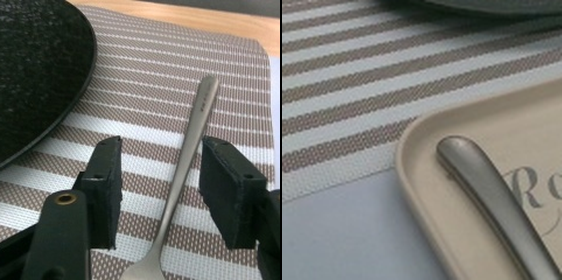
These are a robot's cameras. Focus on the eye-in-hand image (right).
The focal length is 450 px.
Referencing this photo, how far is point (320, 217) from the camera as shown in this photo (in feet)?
0.568

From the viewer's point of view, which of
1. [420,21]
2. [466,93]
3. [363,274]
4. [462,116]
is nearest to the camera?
[363,274]

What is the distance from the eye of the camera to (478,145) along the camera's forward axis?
0.204 m

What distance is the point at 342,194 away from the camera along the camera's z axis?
182mm

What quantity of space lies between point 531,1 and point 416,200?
182 mm

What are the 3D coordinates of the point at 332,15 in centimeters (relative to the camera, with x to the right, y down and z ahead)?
(-5.9, -8.1, 28.4)

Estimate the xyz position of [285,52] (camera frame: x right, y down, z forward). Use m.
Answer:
(-0.079, -0.051, 0.250)

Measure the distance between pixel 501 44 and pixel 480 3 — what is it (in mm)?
29

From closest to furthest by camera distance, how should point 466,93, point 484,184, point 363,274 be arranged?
point 363,274 < point 484,184 < point 466,93

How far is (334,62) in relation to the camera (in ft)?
0.808

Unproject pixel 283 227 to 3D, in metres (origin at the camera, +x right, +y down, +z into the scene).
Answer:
(-0.053, 0.033, 0.169)

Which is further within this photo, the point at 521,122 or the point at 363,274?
the point at 521,122

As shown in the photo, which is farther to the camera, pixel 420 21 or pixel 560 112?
pixel 420 21

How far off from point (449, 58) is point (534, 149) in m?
0.079

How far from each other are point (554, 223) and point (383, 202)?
0.067 m

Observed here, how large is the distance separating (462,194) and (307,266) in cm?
6.6

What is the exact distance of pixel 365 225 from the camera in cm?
17.2

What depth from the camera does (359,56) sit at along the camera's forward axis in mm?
252

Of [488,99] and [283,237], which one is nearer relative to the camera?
[283,237]

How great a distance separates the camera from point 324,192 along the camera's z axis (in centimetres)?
18.2

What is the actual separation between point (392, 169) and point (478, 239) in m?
0.048

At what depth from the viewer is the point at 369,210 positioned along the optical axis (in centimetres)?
17.7

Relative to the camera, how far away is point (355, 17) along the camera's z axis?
0.931 ft
